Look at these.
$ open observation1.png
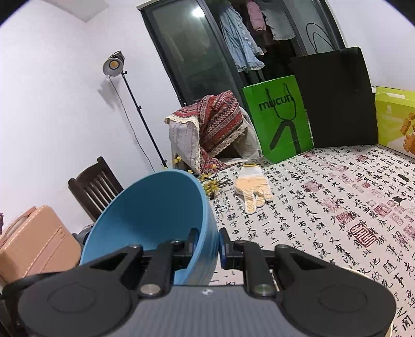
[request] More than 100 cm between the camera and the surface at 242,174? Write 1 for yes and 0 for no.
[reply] 0
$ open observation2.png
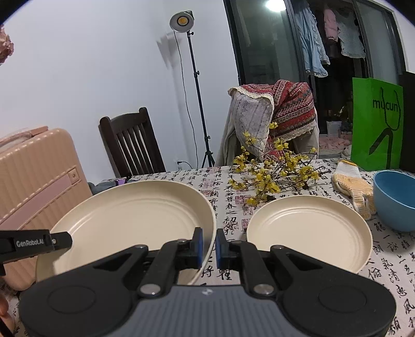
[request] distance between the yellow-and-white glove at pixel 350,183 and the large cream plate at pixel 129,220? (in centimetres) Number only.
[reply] 44.4
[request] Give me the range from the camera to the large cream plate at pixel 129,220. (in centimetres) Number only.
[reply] 20.1
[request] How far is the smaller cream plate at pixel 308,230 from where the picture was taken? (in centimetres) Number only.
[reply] 28.1
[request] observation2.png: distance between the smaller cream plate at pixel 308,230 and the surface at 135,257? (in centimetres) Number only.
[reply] 28.9
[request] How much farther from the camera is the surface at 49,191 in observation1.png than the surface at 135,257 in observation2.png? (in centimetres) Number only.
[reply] 58.9
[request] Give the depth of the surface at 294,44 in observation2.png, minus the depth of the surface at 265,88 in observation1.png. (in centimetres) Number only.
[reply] 85.4
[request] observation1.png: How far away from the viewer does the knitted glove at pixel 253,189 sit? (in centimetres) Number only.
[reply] 51.2
